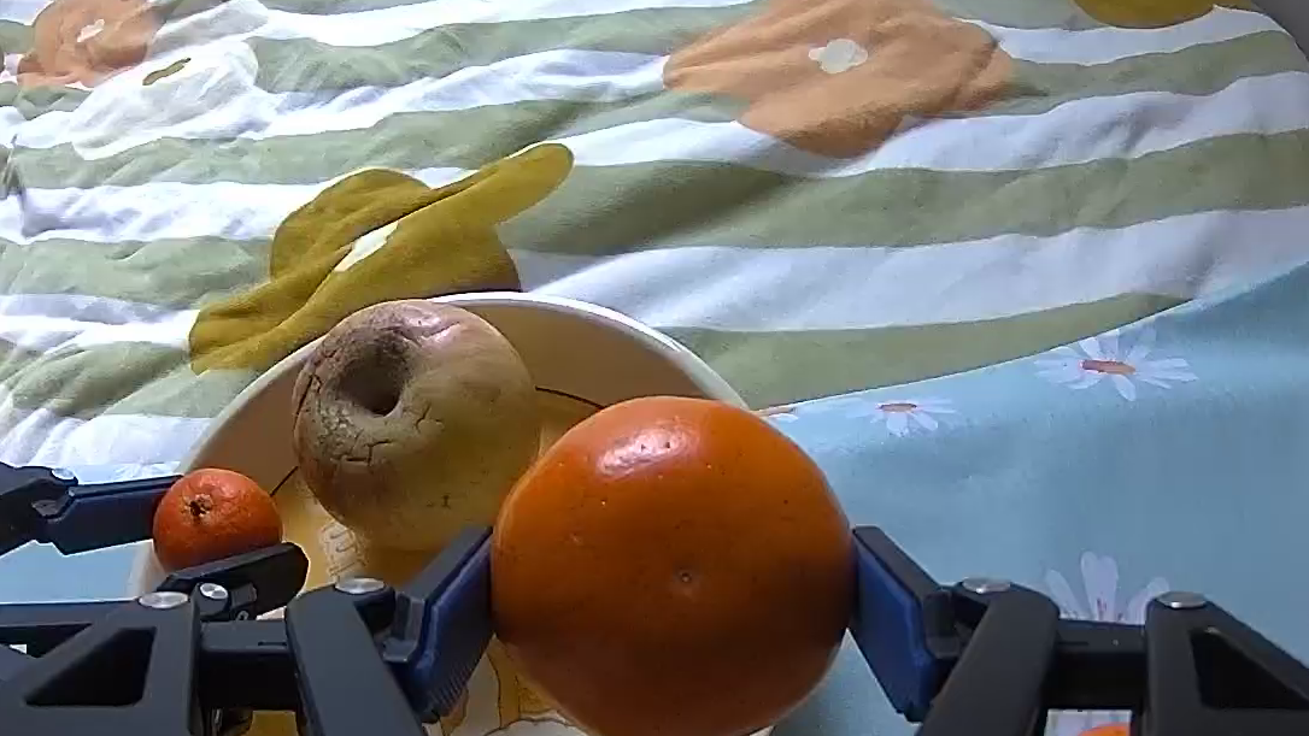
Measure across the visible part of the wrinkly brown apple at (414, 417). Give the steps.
True size ≈ 6.7 cm
Edge pixels: (344, 522), (481, 319)
Size in the image = √((481 - 344)² + (522 - 319)²) = 245 px
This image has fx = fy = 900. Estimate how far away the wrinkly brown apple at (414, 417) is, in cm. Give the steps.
Depth = focal length × true size / size in the image = 900 × 6.7 / 245 = 24.6 cm
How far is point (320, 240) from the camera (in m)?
0.65
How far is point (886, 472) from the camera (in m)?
0.27
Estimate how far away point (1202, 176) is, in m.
0.56
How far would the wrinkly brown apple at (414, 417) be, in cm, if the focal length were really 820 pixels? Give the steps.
Depth = focal length × true size / size in the image = 820 × 6.7 / 245 = 22.4 cm
